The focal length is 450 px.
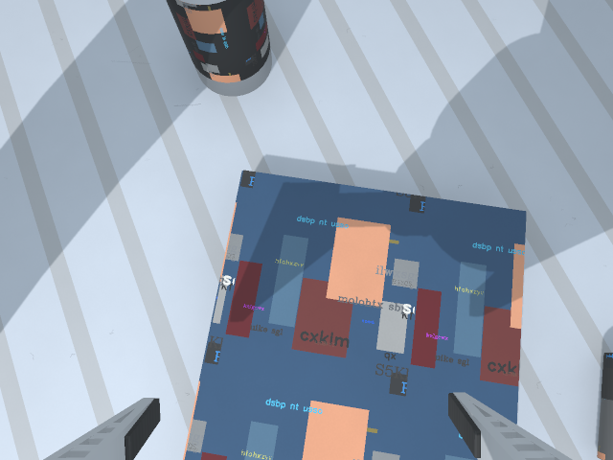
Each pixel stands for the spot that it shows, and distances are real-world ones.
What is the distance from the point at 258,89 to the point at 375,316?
0.152m

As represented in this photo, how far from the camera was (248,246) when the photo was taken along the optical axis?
0.228m

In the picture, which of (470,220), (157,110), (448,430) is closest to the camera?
(448,430)

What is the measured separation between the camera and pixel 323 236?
228mm

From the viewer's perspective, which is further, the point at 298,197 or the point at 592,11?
the point at 592,11

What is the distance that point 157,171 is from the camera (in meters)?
0.261

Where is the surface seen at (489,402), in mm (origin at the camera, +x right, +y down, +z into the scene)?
(85, 80, 209)

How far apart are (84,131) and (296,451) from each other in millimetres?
214

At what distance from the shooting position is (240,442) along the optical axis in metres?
0.206

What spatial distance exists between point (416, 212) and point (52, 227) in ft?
0.661

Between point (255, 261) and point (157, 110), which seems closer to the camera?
point (255, 261)

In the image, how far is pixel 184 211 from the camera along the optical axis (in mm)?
255

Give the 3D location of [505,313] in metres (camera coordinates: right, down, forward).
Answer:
(0.096, 0.041, 0.218)

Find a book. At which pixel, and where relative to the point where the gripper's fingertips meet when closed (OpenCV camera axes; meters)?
[357,324], offset (0.026, -0.018, 0.056)

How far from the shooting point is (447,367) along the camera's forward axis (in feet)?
0.697

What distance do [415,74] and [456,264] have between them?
123mm

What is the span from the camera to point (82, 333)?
240mm

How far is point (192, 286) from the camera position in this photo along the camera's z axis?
245 millimetres
